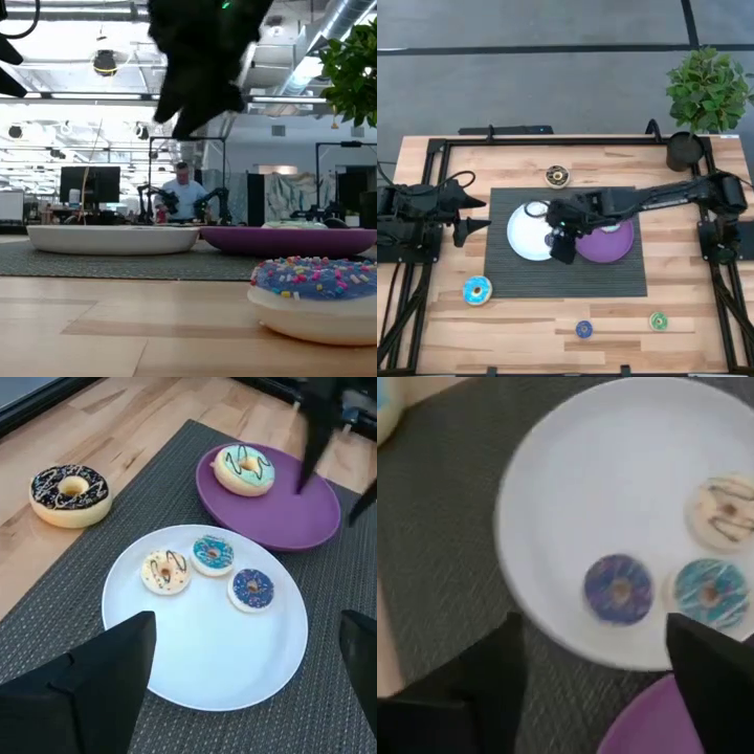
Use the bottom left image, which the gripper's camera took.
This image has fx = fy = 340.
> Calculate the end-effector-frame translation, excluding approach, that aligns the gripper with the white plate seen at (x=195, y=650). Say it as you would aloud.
Thirty-three millimetres left, then one hundred twenty millimetres down
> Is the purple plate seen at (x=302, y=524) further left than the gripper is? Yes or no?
No
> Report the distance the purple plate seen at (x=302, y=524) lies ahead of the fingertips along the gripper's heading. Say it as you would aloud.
Three hundred forty-six millimetres
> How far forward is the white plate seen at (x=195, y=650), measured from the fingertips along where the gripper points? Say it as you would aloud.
One hundred sixty-eight millimetres
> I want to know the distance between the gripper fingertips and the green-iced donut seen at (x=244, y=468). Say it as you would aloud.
Three hundred sixty-eight millimetres
